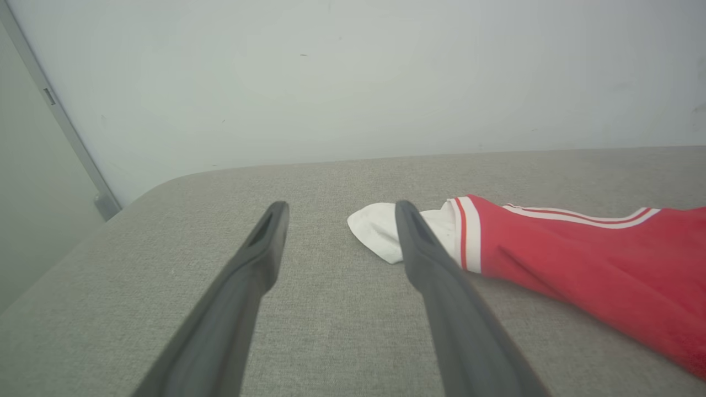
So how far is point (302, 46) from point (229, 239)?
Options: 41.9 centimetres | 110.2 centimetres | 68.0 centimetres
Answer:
41.9 centimetres
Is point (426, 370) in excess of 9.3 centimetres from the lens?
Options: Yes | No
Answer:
Yes
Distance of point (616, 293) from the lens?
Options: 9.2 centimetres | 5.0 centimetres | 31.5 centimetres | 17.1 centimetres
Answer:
17.1 centimetres
